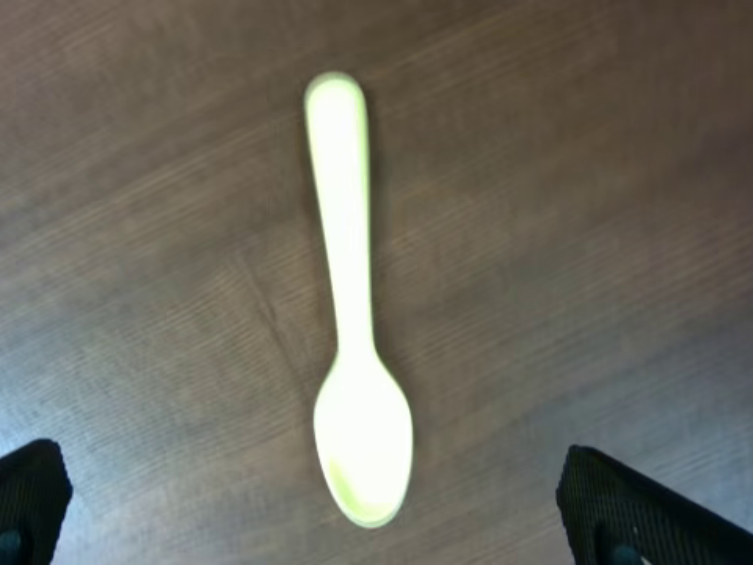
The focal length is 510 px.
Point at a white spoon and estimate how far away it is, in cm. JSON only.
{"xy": [360, 410], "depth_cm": 17.5}
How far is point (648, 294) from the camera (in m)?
0.183
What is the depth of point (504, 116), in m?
0.195
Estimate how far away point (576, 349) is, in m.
0.182
